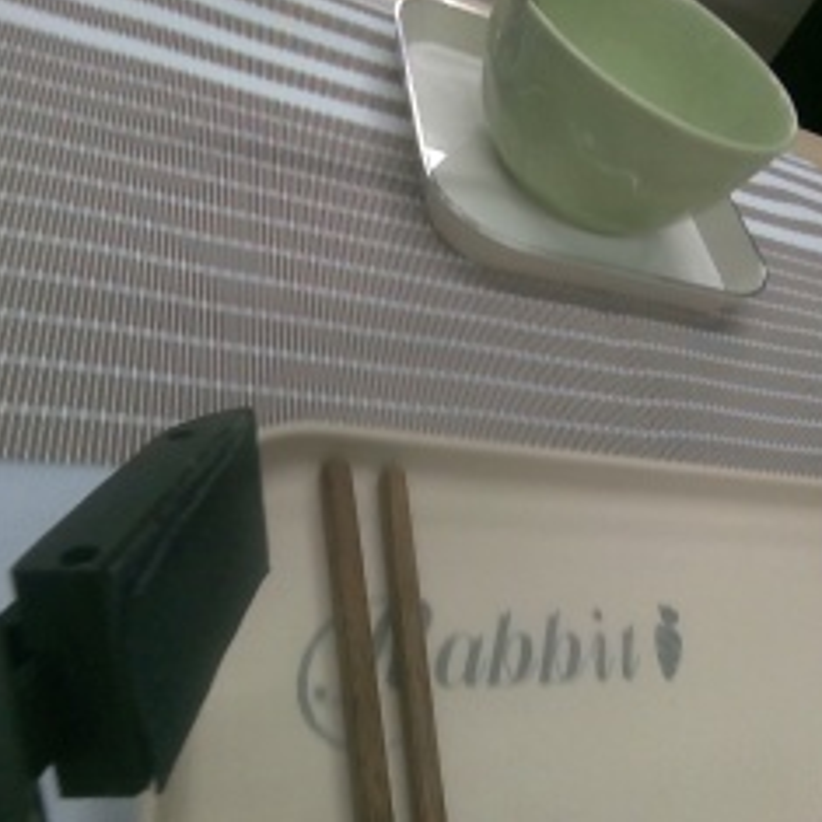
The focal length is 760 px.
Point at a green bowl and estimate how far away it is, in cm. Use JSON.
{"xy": [638, 103], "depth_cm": 22.7}
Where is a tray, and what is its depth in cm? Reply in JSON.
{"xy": [736, 708], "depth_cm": 19.5}
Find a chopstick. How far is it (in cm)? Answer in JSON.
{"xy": [417, 697], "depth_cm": 15.8}
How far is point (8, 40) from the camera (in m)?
0.23
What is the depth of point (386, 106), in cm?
29.2
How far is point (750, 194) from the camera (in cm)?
39.5
